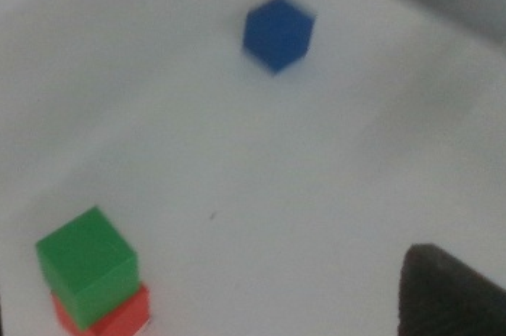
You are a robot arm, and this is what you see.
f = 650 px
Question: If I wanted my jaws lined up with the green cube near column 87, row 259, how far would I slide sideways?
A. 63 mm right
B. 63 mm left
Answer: B

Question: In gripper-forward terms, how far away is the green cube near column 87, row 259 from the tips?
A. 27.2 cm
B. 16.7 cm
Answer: A

